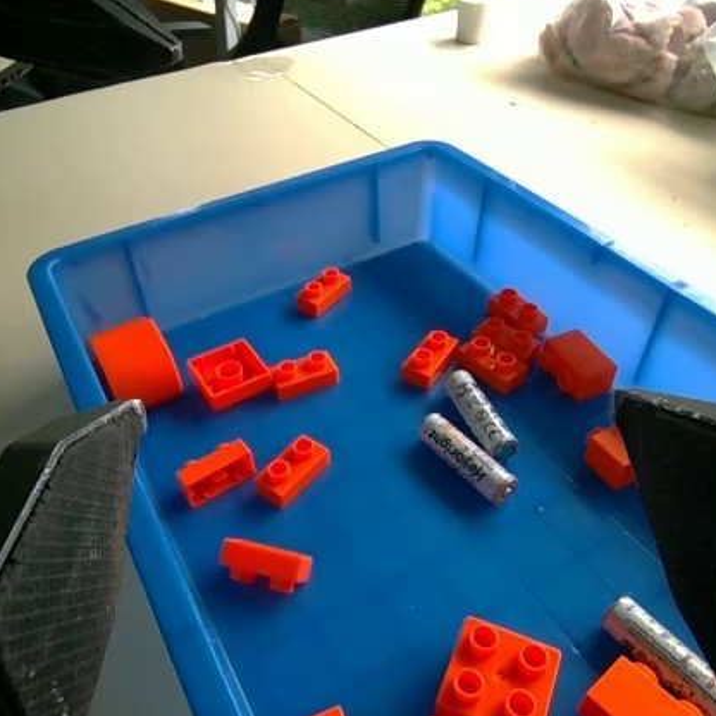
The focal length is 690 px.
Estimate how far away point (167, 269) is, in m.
0.339
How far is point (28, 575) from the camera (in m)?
0.063
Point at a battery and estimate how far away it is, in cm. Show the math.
Position in the image: (456, 450)
Opposite edges: (424, 421), (510, 495)
Span in the image = sqrt((510 - 424)^2 + (495 - 421)^2) = 113 px
Actual span ≈ 4.5 cm
Depth = focal length * actual span / span in the image = 690 * 4.5 / 113 = 27.5 cm
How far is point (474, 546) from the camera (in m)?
0.250
